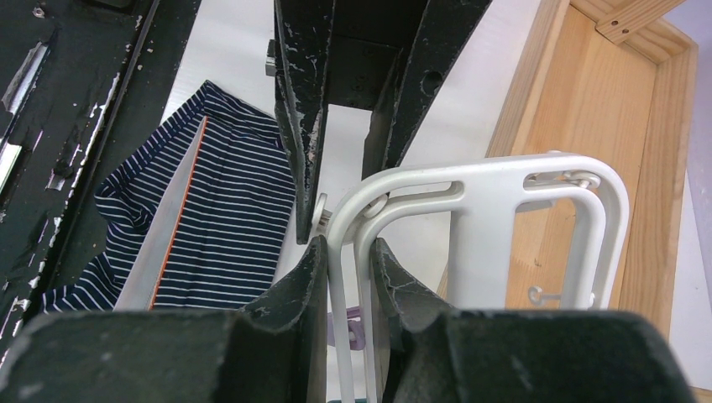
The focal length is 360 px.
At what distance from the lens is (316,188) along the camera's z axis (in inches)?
6.09

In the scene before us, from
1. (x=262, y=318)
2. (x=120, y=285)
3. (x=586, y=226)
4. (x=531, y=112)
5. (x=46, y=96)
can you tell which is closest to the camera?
(x=262, y=318)

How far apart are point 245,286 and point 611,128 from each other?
529 millimetres

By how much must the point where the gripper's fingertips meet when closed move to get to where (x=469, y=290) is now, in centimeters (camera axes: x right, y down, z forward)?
(5.2, 2.2, 0.9)

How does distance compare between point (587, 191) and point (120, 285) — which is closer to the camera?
point (587, 191)

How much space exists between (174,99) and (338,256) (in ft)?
0.989

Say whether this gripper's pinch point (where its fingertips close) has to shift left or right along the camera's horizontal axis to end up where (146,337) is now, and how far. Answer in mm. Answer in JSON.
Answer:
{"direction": "left", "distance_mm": 17}

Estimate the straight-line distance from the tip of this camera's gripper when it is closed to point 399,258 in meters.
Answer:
0.234

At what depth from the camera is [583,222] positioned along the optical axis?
162 millimetres

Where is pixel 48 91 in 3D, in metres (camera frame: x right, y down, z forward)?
(-0.273, -0.099, 0.320)

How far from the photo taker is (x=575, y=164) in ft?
0.471

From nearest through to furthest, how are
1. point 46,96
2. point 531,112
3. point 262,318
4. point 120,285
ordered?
point 262,318
point 120,285
point 46,96
point 531,112

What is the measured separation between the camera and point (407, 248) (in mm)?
380

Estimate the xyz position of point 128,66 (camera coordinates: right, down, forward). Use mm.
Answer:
(-222, -134, 354)

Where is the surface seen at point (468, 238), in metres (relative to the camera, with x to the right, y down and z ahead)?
(0.047, 0.015, 0.150)

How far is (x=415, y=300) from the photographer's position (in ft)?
0.268

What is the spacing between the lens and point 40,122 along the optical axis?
1.025 feet

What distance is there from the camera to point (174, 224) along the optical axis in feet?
0.995

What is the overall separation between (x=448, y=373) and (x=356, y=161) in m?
0.360

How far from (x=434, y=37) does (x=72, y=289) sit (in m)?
0.320

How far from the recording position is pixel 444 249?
392mm

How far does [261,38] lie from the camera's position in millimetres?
398

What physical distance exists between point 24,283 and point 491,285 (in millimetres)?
340

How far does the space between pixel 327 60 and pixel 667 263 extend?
471mm

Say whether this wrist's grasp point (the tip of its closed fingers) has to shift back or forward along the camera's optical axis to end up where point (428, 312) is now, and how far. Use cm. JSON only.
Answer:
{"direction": "back", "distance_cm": 7.6}

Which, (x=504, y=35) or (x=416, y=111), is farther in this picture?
(x=504, y=35)
